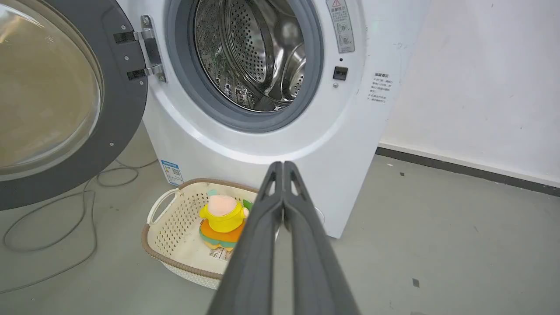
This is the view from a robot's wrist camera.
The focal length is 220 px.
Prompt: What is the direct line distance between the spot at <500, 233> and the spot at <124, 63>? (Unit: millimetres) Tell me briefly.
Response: roughly 1175 millimeters

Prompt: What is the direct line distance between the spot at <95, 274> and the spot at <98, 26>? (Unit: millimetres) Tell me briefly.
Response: roughly 595 millimeters

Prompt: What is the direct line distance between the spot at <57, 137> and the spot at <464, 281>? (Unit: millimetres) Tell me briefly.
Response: roughly 1008 millimeters

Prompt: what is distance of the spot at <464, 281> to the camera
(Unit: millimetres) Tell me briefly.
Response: Roughly 560 millimeters from the viewpoint.

